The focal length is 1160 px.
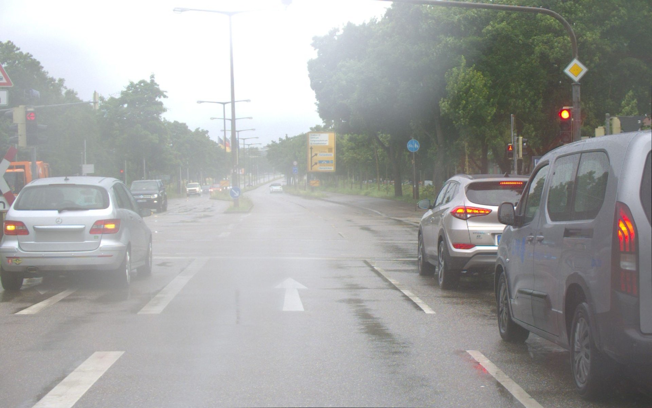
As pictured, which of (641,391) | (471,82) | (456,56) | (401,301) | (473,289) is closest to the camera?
(641,391)

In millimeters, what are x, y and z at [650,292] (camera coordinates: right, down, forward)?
(2018, 564, 7179)

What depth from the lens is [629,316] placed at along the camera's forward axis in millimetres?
7184

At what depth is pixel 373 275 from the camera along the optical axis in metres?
19.0

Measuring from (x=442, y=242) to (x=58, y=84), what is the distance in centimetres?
1123

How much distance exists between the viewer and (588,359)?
7.24 metres

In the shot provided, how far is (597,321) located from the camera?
7241mm

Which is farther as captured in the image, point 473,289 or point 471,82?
point 471,82

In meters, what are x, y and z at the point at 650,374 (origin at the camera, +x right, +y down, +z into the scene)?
(2.01, 1.06, 7.16)

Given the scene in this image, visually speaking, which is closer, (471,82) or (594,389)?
(594,389)

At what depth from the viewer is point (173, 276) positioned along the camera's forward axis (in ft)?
60.9

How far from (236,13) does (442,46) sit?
11.5 meters

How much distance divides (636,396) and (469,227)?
28.6 ft

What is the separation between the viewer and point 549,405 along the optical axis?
726cm

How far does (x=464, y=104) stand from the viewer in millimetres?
56123

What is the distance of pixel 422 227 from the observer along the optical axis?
15.9m

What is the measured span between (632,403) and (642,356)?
0.33 metres

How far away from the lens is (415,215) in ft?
51.8

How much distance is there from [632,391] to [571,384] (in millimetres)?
371

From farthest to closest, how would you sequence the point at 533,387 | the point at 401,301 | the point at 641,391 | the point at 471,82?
the point at 471,82
the point at 401,301
the point at 533,387
the point at 641,391

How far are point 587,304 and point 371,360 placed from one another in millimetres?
3058

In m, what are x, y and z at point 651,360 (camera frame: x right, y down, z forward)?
(2.01, 0.98, 7.14)

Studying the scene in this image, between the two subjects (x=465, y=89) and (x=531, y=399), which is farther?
(x=465, y=89)
